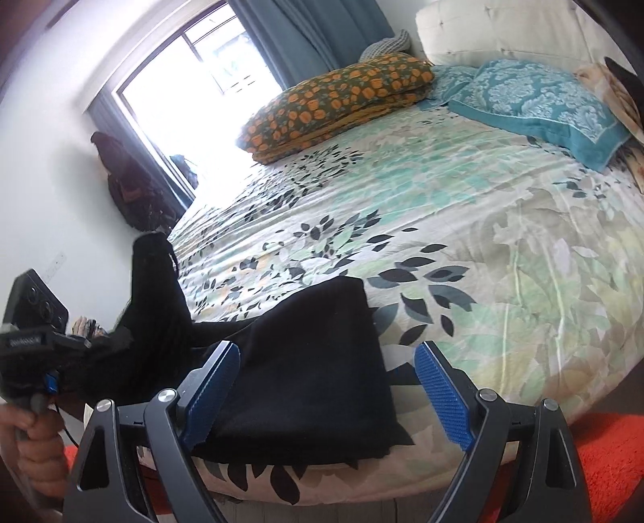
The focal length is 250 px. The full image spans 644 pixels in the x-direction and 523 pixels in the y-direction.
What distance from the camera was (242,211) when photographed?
2.452 ft

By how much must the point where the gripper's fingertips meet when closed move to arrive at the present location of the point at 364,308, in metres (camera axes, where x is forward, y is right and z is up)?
(0.108, 0.037, 0.005)

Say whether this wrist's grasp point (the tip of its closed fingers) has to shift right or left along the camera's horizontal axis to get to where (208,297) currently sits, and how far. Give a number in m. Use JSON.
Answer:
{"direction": "left", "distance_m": 0.231}

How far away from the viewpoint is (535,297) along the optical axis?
0.17 m

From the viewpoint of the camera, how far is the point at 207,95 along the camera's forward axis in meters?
2.12

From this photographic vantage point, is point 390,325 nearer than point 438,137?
Yes

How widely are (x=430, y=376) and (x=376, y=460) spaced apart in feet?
0.39

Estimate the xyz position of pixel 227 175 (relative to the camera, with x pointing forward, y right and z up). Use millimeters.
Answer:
(1502, -670, 688)

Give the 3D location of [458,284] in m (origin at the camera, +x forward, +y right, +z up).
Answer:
(0.229, 0.136, -0.009)

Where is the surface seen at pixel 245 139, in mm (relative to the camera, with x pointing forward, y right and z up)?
(929, -351, 599)

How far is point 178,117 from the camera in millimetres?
2285

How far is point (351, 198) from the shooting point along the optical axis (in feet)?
1.59

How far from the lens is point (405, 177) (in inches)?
17.78

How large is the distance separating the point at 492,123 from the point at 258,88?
2531 millimetres

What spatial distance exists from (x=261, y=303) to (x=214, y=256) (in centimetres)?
31.5

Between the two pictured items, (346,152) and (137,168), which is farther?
(137,168)

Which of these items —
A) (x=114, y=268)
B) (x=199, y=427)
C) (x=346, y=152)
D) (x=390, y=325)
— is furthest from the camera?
(x=114, y=268)

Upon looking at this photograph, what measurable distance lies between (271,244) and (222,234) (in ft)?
0.91

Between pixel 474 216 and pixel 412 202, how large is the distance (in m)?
0.12

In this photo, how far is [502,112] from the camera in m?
0.44

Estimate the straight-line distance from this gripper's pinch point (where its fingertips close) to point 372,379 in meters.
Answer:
0.09

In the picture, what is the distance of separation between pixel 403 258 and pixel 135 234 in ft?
9.43

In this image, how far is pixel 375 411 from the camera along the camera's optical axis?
0.17m

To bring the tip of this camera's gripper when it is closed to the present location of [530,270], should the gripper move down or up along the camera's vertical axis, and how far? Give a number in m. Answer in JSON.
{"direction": "up", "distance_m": 0.043}

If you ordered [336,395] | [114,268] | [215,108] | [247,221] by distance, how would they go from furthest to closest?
[215,108] → [114,268] → [247,221] → [336,395]

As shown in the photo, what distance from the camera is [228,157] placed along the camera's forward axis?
2.90 metres

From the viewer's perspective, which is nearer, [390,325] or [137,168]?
[390,325]
